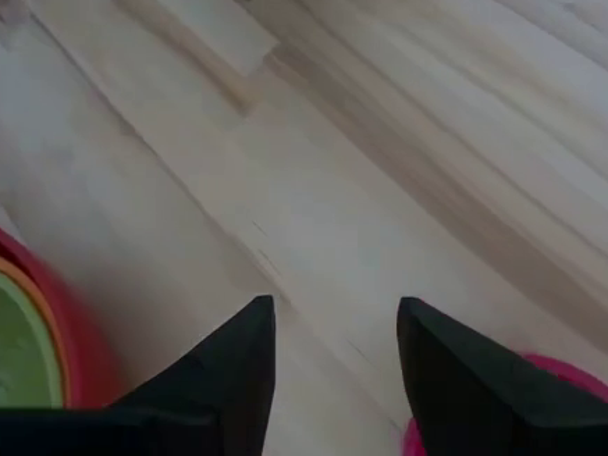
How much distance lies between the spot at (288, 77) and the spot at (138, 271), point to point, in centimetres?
approx. 19.5 centimetres
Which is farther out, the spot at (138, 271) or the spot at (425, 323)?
the spot at (138, 271)
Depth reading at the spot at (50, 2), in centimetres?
approx. 44.1 centimetres
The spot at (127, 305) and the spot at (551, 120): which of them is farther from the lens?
the spot at (127, 305)
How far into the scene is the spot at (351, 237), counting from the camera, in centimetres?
approx. 31.7 centimetres
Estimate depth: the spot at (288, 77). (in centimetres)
approx. 35.6 centimetres
